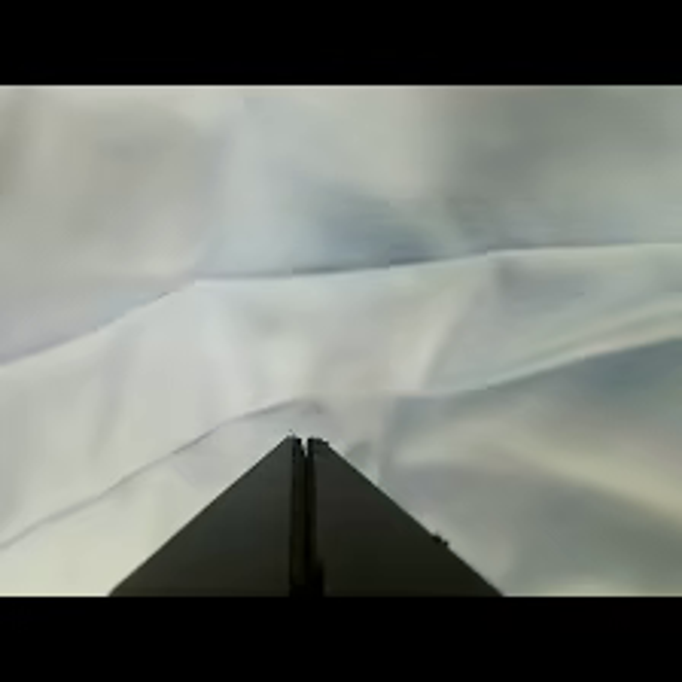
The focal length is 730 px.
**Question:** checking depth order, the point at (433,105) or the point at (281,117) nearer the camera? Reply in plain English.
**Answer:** The point at (281,117) is in front.

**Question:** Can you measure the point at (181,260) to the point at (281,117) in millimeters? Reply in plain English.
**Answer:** roughly 49 millimeters

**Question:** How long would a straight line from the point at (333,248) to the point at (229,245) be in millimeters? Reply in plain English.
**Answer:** I get 41 millimeters.

